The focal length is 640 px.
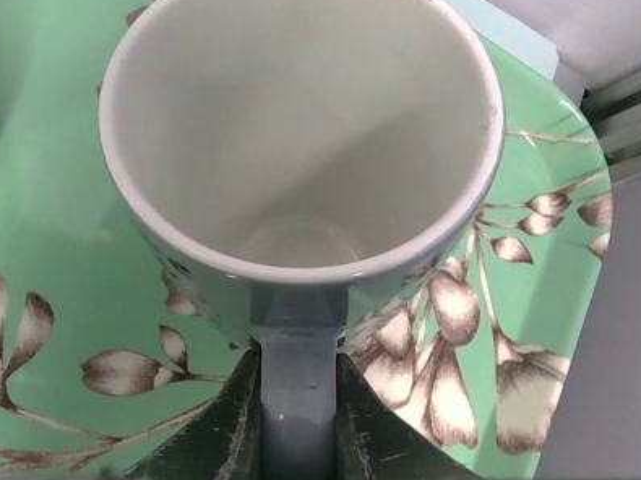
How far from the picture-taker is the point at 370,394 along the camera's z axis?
0.11 m

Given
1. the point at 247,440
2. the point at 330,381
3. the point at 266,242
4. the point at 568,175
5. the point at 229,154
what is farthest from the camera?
the point at 568,175

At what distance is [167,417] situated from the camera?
0.18 meters

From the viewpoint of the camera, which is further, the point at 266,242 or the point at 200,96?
the point at 266,242

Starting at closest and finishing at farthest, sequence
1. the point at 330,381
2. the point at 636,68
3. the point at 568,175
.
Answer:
the point at 330,381, the point at 568,175, the point at 636,68

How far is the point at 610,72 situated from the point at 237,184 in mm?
186

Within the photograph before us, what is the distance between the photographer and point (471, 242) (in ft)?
0.72

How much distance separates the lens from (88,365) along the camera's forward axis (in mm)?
172

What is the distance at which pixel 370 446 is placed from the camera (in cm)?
8.7

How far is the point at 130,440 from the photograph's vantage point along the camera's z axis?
172 millimetres

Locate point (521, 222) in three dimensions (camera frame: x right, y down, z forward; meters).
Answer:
(0.072, -0.006, 0.230)

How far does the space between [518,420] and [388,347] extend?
0.168 feet

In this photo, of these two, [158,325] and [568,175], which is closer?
[158,325]

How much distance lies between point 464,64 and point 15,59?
0.13 metres

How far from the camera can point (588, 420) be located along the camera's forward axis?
0.24m

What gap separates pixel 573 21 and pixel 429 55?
6.12 inches

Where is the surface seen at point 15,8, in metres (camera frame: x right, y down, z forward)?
(-0.086, -0.065, 0.182)

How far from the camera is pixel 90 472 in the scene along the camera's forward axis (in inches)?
6.58

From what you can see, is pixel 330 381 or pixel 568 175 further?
pixel 568 175

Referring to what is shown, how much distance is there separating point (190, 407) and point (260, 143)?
80 millimetres

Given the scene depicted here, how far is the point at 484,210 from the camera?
225 millimetres

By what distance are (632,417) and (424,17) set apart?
6.80 inches

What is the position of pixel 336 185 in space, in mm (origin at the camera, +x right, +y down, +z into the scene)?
(4, -13, 161)
